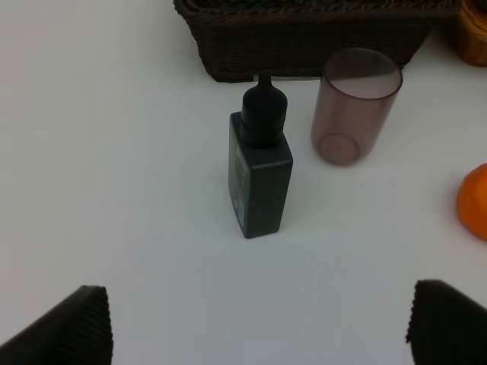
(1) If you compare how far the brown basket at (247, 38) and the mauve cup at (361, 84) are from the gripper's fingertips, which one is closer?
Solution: The mauve cup
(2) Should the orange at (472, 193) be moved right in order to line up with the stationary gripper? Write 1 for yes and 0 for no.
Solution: 0
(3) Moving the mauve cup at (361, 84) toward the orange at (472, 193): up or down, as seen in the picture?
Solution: Down
